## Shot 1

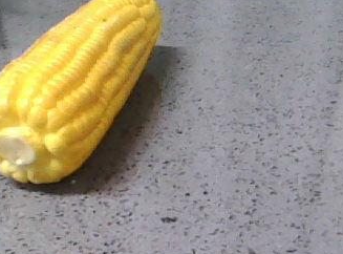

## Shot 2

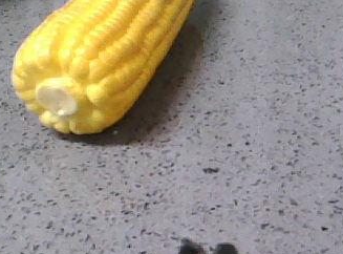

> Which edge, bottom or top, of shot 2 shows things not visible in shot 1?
Bottom
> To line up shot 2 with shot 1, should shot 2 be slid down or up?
Down
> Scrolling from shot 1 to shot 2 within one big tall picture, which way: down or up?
Down
